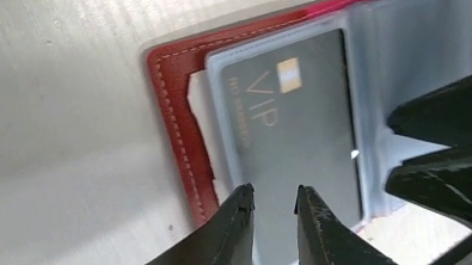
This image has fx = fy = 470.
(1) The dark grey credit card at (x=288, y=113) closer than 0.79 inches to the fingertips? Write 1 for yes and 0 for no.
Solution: 0
